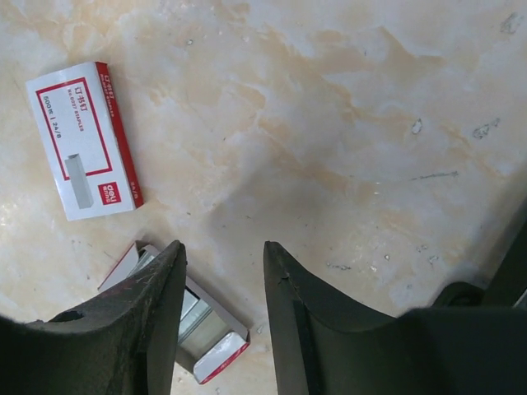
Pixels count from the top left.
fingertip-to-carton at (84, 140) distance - 8 cm
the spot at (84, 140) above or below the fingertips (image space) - above
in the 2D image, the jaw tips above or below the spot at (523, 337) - above
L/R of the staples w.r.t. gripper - left
